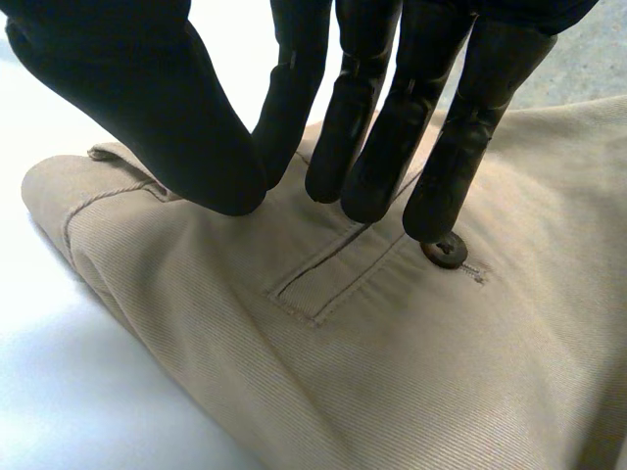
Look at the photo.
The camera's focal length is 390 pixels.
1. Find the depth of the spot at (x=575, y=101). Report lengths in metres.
0.556 metres
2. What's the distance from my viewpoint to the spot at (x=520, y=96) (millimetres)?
619 millimetres
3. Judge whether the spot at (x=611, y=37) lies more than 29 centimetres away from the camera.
yes
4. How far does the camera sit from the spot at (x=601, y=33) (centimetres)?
54.1 centimetres
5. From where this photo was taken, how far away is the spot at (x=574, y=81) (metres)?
0.560 metres
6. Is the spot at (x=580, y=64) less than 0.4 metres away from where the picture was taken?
no
